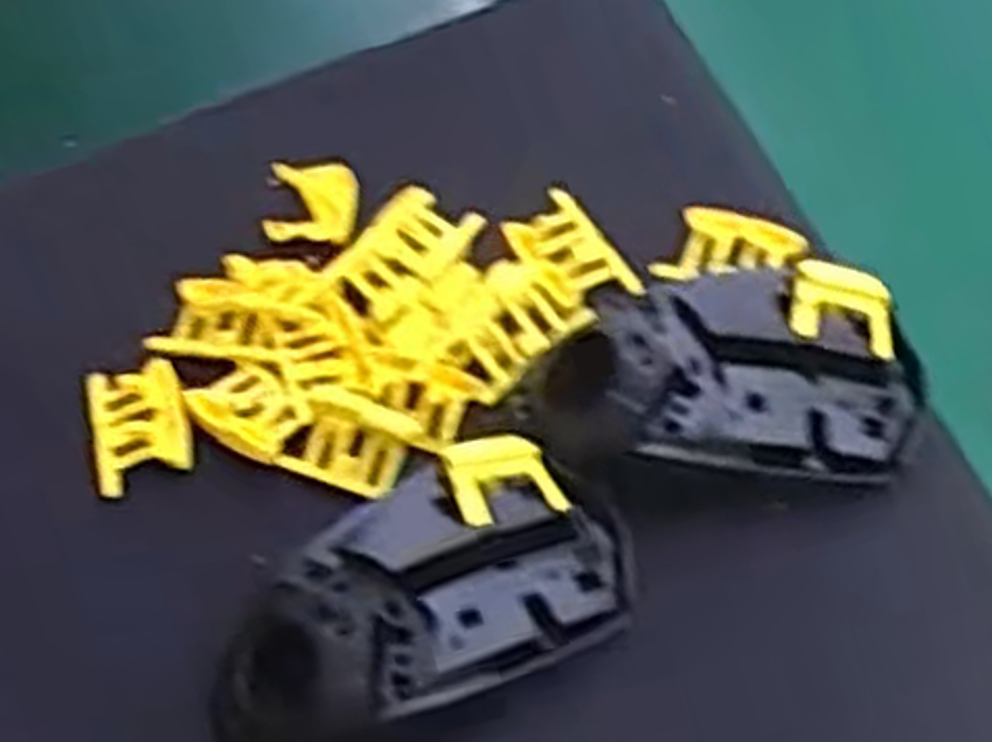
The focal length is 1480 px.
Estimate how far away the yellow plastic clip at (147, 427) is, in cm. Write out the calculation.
Edges: (91, 372), (122, 496)
Real span ≈ 3.8 cm
Apparent span = sqrt((122 - 91)^2 + (496 - 372)^2) = 128 px
Depth = focal length * real span / apparent span = 1480 * 3.8 / 128 = 43.9 cm
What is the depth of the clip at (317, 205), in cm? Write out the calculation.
Edges: (262, 224), (358, 223)
Real span ≈ 3.1 cm
Apparent span = sqrt((358 - 262)^2 + (224 - 223)^2) = 96 px
Depth = focal length * real span / apparent span = 1480 * 3.1 / 96 = 47.8 cm
